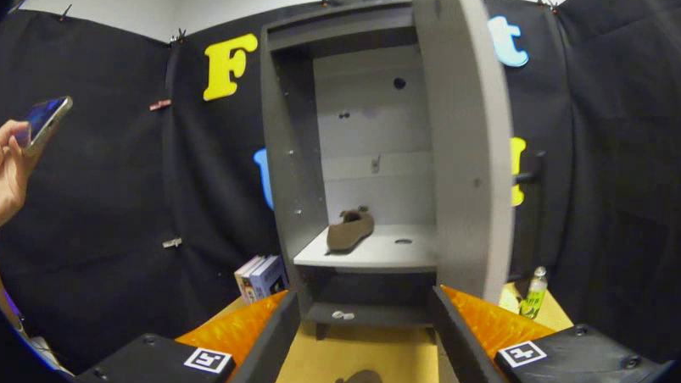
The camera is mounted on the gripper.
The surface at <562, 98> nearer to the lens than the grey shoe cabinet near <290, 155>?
no

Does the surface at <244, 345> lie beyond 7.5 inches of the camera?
no

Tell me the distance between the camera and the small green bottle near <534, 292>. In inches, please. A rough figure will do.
approximately 22 inches

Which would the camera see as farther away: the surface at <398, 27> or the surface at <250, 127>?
the surface at <250, 127>

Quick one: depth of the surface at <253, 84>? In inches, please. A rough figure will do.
approximately 40 inches

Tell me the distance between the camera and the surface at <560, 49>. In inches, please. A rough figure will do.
approximately 29 inches

